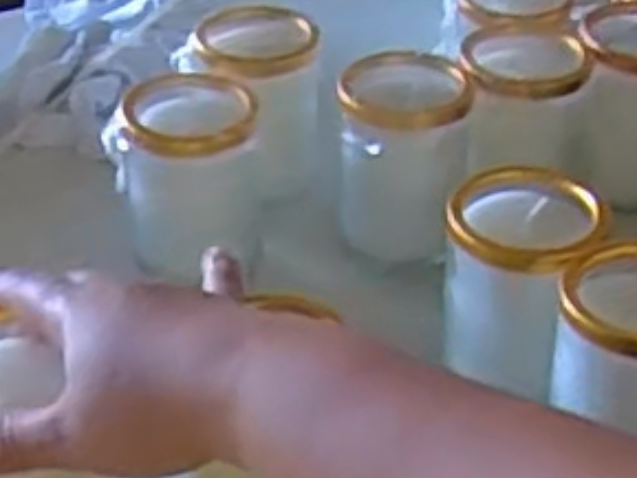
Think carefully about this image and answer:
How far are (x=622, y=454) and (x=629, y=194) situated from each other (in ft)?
1.360

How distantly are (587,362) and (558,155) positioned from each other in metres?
0.196

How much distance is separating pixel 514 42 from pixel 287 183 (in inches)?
5.78

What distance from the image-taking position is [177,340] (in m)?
0.406

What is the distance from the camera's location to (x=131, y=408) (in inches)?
16.02

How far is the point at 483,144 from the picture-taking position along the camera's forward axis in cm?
67.3

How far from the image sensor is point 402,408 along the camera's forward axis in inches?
14.34

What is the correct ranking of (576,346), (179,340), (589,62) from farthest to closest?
(589,62), (576,346), (179,340)

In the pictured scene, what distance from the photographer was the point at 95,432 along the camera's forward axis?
1.352ft

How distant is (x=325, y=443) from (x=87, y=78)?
46.3 centimetres

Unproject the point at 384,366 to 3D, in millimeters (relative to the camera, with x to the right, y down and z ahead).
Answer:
(19, 37, 380)

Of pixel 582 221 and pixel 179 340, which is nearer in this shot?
pixel 179 340

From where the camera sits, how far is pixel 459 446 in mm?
349

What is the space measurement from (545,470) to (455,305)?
0.247m

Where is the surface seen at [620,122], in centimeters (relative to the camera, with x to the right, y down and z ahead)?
(15.9, -6.2, 68.7)

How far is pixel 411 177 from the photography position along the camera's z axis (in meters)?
0.649

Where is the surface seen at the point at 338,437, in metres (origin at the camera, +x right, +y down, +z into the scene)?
(0.005, 0.056, 0.369)

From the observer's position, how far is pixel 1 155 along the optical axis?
2.519ft

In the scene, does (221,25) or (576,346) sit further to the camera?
(221,25)

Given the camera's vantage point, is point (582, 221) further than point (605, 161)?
No

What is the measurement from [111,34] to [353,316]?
26.5 centimetres

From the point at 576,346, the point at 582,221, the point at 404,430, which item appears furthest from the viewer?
the point at 582,221

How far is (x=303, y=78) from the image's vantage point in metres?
0.687
